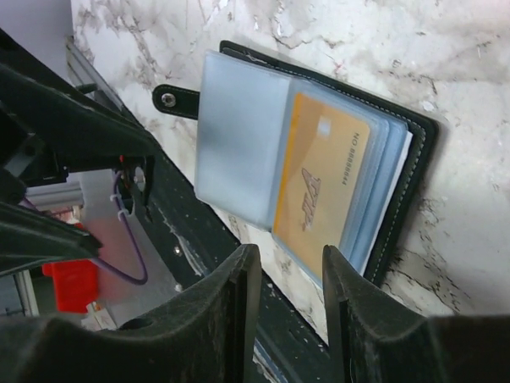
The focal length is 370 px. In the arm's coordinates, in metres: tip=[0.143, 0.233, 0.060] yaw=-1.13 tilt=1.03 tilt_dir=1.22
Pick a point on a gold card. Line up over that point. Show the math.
Gold card: at (326, 134)
Where the gripper would land: (351, 233)
Gap right in the picture ≈ -0.015 m
Gap up in the picture ≈ 0.046 m
Picture right, in the arm's axes = (cos(yaw), sin(yaw)) = (cos(-1.13), sin(-1.13)) = (0.427, -0.904)
Picture up, in the arm's axes = (-sin(yaw), cos(yaw)) = (0.904, 0.427)
Move = gap right * picture right + gap up * picture up = -0.015 * (0.427, -0.904) + 0.046 * (0.904, 0.427) = (0.035, 0.033) m
Target = tip + move = (0.143, 0.233) + (0.035, 0.033) = (0.178, 0.266) m
Distance to move = sqrt(0.035^2 + 0.033^2) = 0.048 m
Lined up before moving (within 0.02 m)? 0.048 >= 0.02, so no
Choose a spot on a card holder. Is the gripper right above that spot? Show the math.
Card holder: at (421, 126)
Where the gripper would land: (351, 233)
Gap right in the picture ≈ 0.031 m
Gap up in the picture ≈ 0.049 m
Picture right, in the arm's axes = (cos(yaw), sin(yaw)) = (cos(-1.13), sin(-1.13)) = (0.427, -0.904)
Picture up, in the arm's axes = (-sin(yaw), cos(yaw)) = (0.904, 0.427)
Move = gap right * picture right + gap up * picture up = 0.031 * (0.427, -0.904) + 0.049 * (0.904, 0.427) = (0.058, -0.007) m
Target = tip + move = (0.143, 0.233) + (0.058, -0.007) = (0.201, 0.226) m
Distance to move = sqrt(0.058^2 + (-0.007)^2) = 0.058 m
Lined up (within 0.02 m)? 0.058 >= 0.02, so no
